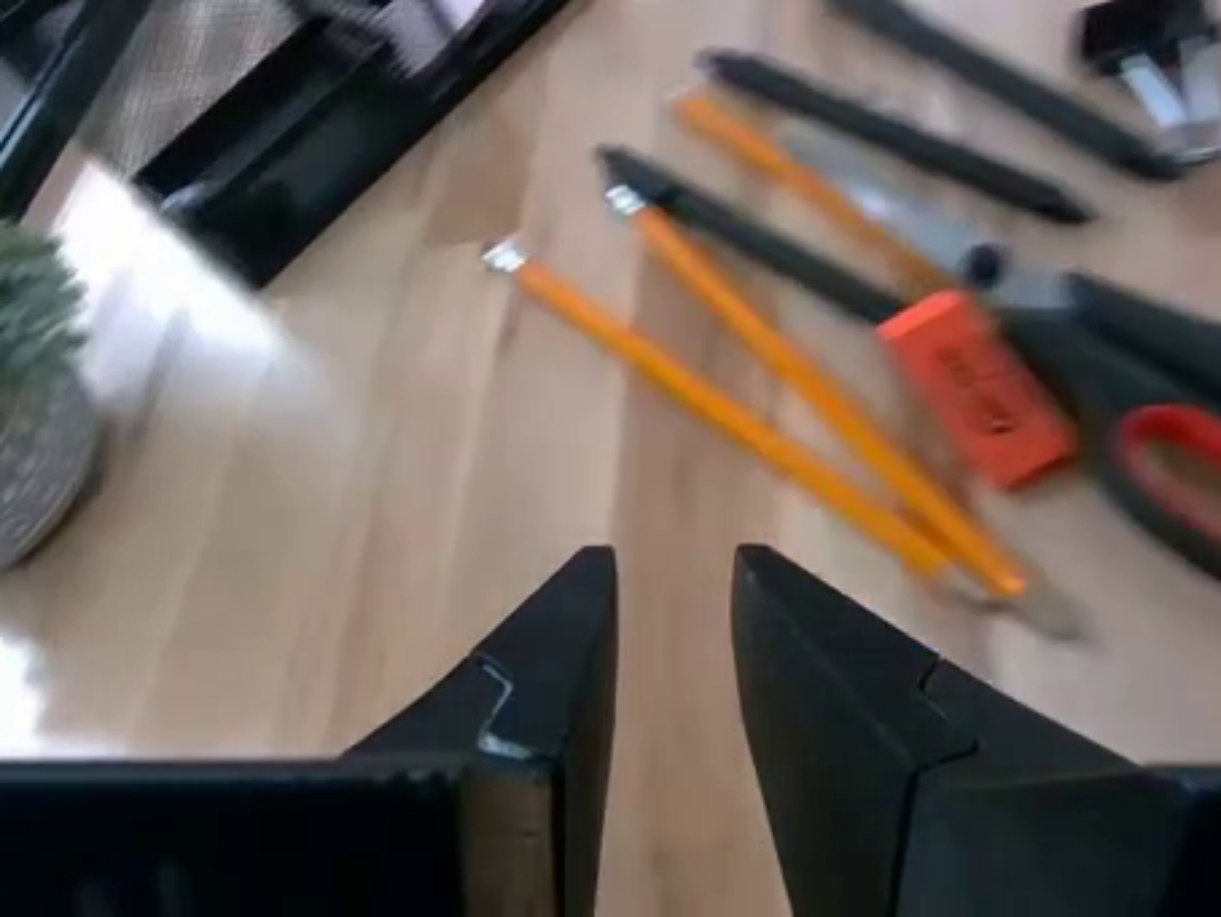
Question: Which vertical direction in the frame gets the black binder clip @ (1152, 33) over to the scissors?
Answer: down

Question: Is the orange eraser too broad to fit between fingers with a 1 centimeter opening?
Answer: yes

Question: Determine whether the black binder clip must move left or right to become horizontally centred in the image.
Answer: left

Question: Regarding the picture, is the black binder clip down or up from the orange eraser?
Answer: up

